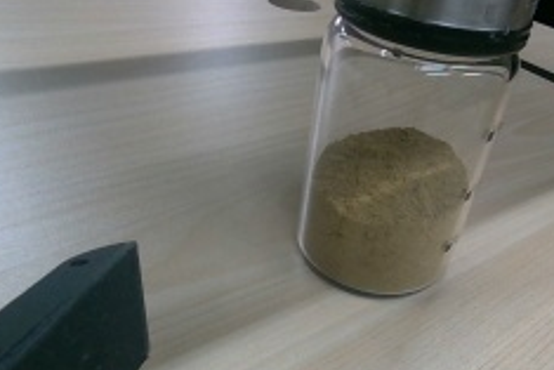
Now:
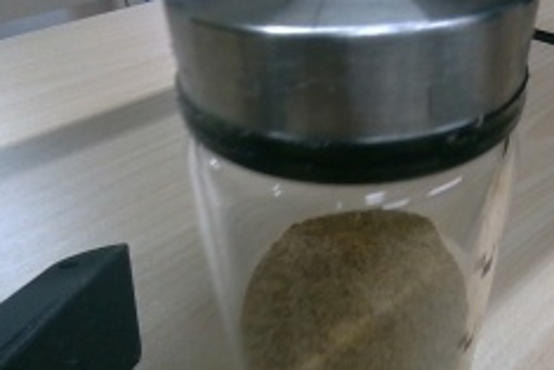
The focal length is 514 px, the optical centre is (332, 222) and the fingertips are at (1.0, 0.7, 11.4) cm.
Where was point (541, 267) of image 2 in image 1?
[511, 210]
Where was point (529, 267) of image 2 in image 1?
[503, 209]
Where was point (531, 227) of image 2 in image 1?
[508, 187]
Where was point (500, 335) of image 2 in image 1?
[477, 241]
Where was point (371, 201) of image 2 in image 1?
[430, 72]
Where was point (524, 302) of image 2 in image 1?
[498, 227]
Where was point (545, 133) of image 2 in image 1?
[526, 133]
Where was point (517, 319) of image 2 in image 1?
[491, 235]
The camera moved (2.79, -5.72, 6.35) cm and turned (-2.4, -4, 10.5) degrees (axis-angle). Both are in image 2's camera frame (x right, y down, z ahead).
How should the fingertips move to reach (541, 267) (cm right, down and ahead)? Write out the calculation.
In image 1: (511, 210)
Lens distortion: small
Corrected for the turn = (511, 210) rotated by (2.4, 4, -10.5) degrees = (545, 151)
Disparity in y = 151 - 267 = -116 px
Pixels from centre = 151 - 222 = -71 px
Depth = (focal length * move down - pixels from centre * move ahead) / disparity = (514 * (-5.72) - (-71) * 6.35) / (-116) = (-2940.08 - (-450.85)) / (-116) = -2489.23 / (-116) = 21.5 cm
Right of the camera = (x - centre x) * depth / focal length = (541 - 332) * 21.5 / 514 = 8.7 cm
Down from the camera = (y - centre y) * depth / focal length = (267 - 222) * 21.5 / 514 = 1.9 cm
From the fingertips = (right, down, depth) - fingertips = (8.7, 1.9, 21.5) - (1.0, 0.7, 11.4) = (7.7, 1.2, 10.1) cm
If I closed now, would that point be between the fingertips? no
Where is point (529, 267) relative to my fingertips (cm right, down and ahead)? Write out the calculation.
In image 1: (503, 209)
Lens distortion: small
Corrected for the turn = (503, 209) rotated by (2.4, 4, -10.5) degrees = (537, 152)
Disparity in y = 152 - 267 = -115 px
Pixels from centre = 152 - 222 = -70 px
Depth = (focal length * move down - pixels from centre * move ahead) / disparity = (514 * (-5.72) - (-70) * 6.35) / (-115) = (-2940.08 - (-444.5)) / (-115) = -2495.58 / (-115) = 21.7 cm
Right of the camera = (x - centre x) * depth / focal length = (529 - 332) * 21.7 / 514 = 8.3 cm
Down from the camera = (y - centre y) * depth / focal length = (267 - 222) * 21.7 / 514 = 1.9 cm
From the fingertips = (right, down, depth) - fingertips = (8.3, 1.9, 21.7) - (1.0, 0.7, 11.4) = (7.3, 1.2, 10.3) cm
If I closed now, would that point be between the fingertips? no
